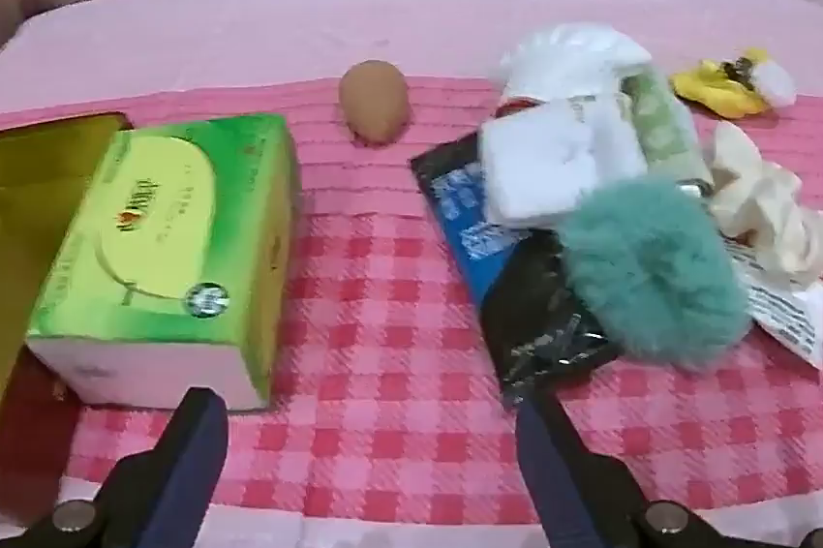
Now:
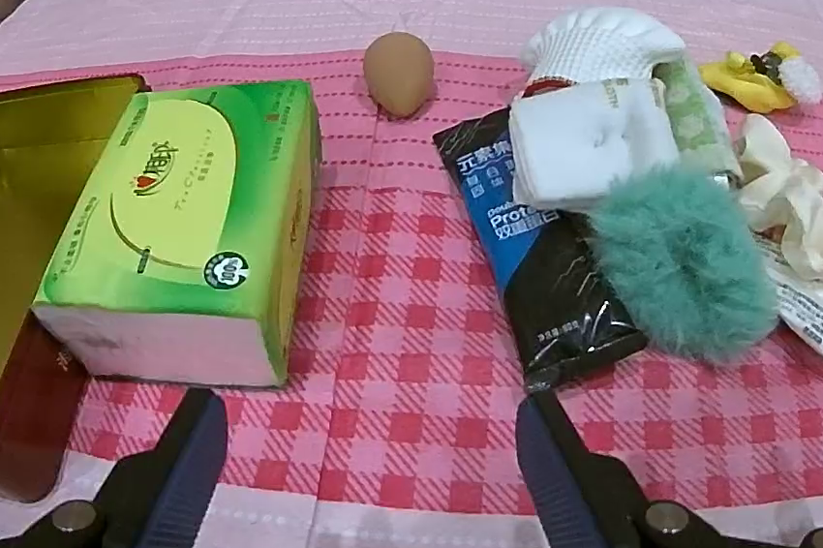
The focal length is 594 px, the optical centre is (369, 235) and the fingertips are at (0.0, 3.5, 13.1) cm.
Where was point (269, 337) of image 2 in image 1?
[252, 362]
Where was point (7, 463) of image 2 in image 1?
[7, 490]
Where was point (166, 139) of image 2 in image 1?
[147, 175]
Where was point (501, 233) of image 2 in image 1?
[474, 253]
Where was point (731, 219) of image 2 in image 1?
[700, 226]
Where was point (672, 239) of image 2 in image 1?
[641, 250]
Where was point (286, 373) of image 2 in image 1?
[270, 396]
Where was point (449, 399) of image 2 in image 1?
[430, 415]
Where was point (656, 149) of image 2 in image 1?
[623, 162]
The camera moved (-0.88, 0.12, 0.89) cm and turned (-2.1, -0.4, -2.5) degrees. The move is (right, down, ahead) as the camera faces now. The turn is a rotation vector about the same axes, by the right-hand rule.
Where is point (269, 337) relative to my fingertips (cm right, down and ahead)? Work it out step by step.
Match in image 1: (252, 362)
Lens distortion: too large to triangulate
Depth ~ 20.6 cm
Right of the camera = (x - centre x) * depth / focal length = (269 - 369) * 20.6 / 594 = -3.5 cm
Down from the camera = (y - centre y) * depth / focal length = (337 - 235) * 20.6 / 594 = 3.5 cm
Offset = (right, down, depth) - fingertips = (-3.5, 3.5, 20.6) - (0.0, 3.5, 13.1) = (-3.5, 0.0, 7.5) cm
Would closing now pinch that exact spot? no
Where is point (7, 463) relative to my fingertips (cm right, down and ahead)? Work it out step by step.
Match in image 1: (7, 490)
Lens distortion: too large to triangulate
Depth ~ 18.4 cm
Right of the camera ~ -13.8 cm
Down from the camera ~ 8.7 cm
Offset = (right, down, depth) - fingertips = (-13.8, 8.7, 18.4) - (0.0, 3.5, 13.1) = (-13.8, 5.2, 5.3) cm
Would closing now pinch that exact spot? no
